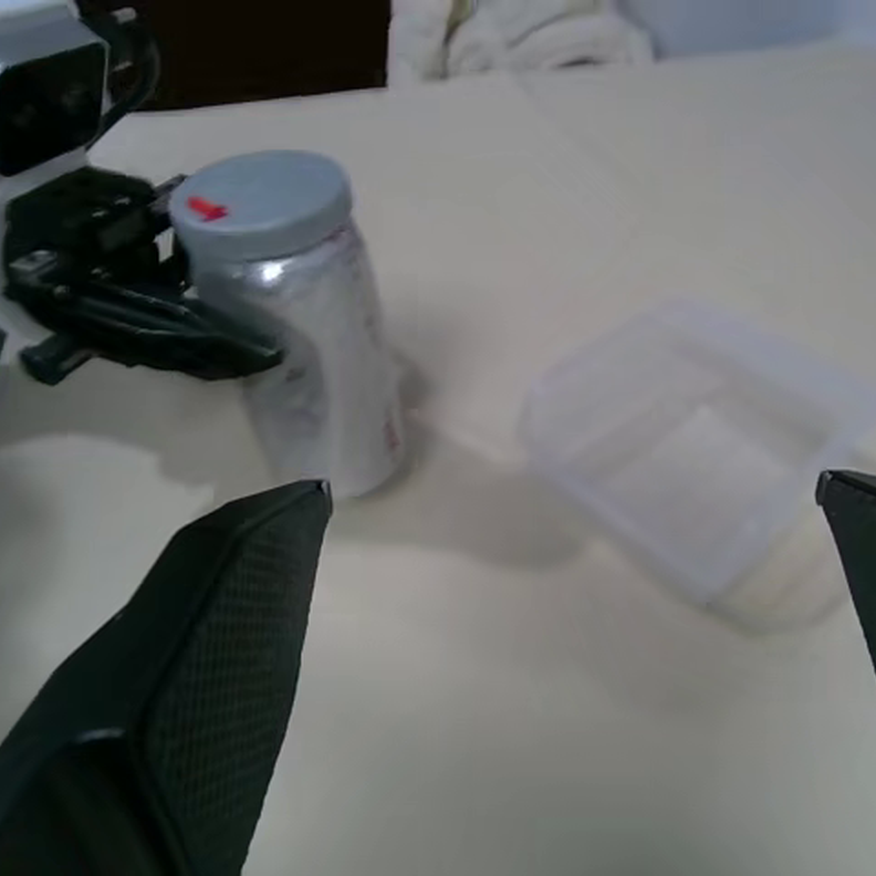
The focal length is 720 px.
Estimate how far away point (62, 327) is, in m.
0.231
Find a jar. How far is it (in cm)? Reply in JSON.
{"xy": [314, 345], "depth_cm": 23.3}
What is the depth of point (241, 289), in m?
0.216
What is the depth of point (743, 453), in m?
0.312
